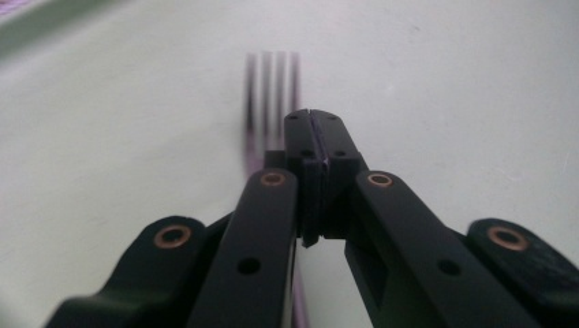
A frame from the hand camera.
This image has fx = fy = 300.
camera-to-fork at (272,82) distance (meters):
0.13
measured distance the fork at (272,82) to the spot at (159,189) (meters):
0.06
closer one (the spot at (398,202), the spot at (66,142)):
spot at (398,202)
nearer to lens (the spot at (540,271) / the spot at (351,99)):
spot at (540,271)
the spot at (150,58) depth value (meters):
0.11
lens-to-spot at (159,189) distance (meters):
0.11
